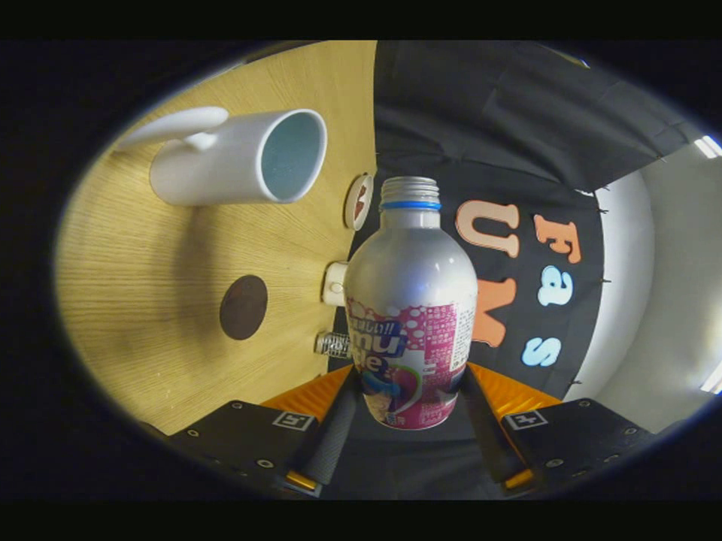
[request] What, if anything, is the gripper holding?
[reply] A silver bottle with a pink label
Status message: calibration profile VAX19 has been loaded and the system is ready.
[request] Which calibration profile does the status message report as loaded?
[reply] The status message reports that calibration profile VAX19 has been loaded.
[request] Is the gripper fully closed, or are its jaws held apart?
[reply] The gripper's jaws are held apart by an object between them.
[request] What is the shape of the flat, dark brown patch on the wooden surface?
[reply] The dark brown patch is round.
[request] Say the depth of the bottle seen at <409, 300>.
[reply] From where the picture was taken, the bottle seen at <409, 300> is about 3.8 inches away.
